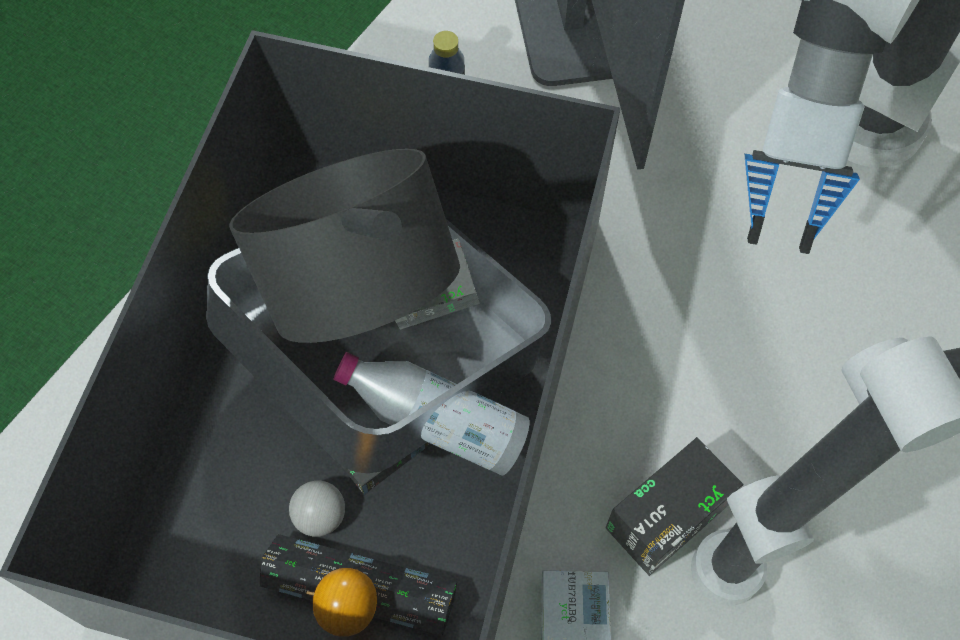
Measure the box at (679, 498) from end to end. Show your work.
True size ≈ 13.1 cm
Endpoints: (624, 548), (720, 462)
Size in the image = √((720 − 624)² + (548 − 462)²) = 129 px
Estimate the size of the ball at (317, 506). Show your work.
True size ≈ 5.5 cm
Endpoints: (317, 481), (317, 536)
Size in the image = 536 − 481 = 55 px
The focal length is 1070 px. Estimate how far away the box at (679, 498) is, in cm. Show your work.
Depth = focal length × true size / size in the image = 1070 × 13.1 / 129 = 108.7 cm
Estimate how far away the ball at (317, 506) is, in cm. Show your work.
Depth = focal length × true size / size in the image = 1070 × 5.5 / 55 = 107.0 cm
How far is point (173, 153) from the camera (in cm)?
229.1
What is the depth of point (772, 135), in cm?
97.0
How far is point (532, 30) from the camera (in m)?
1.413
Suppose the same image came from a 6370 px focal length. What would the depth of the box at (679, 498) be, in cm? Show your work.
Depth = focal length × true size / size in the image = 6370 × 13.1 / 129 = 646.9 cm
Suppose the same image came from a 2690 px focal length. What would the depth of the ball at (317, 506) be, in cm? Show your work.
Depth = focal length × true size / size in the image = 2690 × 5.5 / 55 = 269.0 cm
